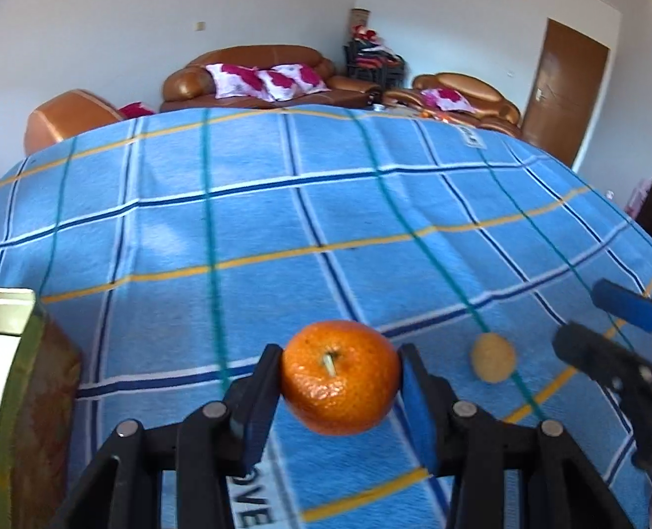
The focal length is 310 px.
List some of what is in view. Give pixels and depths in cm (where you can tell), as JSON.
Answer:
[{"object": "orange mandarin", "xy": [340, 378], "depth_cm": 9.2}, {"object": "small yellowish fruit", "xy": [493, 358], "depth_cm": 14.1}, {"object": "gold tin box", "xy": [12, 412]}, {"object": "blue checked cloth", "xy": [299, 214], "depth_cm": 23.9}]

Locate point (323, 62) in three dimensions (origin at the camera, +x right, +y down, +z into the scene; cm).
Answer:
(-6.0, -230.7, 290.6)

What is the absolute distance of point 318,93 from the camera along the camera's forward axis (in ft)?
8.087

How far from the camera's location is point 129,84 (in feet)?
5.475

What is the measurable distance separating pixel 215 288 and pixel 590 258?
1.162 feet

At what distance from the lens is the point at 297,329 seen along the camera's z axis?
165 mm

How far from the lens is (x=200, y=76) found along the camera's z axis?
6.104 ft

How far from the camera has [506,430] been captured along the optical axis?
0.064 m

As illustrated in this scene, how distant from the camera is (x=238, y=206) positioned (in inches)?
9.26

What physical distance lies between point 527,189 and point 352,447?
1.142 ft

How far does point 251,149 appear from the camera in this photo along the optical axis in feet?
0.828

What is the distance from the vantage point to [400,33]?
122.83 inches

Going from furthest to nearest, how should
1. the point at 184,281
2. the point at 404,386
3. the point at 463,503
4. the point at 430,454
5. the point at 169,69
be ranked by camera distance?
the point at 169,69
the point at 184,281
the point at 404,386
the point at 430,454
the point at 463,503

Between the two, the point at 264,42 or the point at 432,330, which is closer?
the point at 432,330

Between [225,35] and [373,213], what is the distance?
2.934 metres

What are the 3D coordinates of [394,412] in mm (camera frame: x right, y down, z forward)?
(33, 71, 131)

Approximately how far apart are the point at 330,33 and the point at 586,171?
3717 millimetres

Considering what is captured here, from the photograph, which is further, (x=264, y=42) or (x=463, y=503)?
(x=264, y=42)
